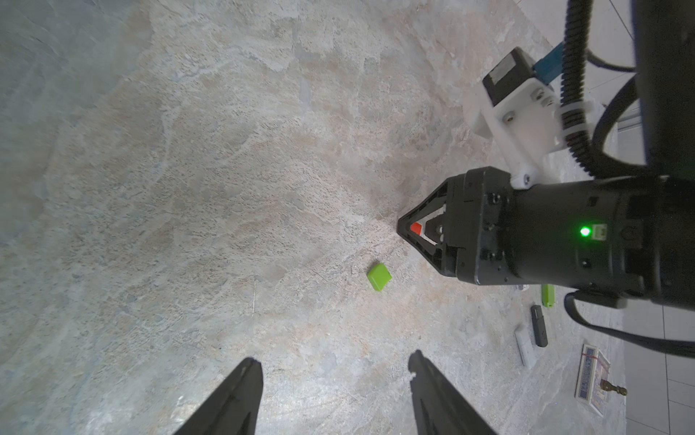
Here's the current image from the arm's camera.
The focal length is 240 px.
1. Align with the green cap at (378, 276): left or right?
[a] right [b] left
a
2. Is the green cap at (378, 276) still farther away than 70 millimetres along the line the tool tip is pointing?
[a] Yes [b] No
a
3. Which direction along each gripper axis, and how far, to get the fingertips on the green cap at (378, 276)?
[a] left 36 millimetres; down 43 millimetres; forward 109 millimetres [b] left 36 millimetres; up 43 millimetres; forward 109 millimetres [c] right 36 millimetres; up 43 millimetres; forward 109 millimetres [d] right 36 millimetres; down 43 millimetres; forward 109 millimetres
d
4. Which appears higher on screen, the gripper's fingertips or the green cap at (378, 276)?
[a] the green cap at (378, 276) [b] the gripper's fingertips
a
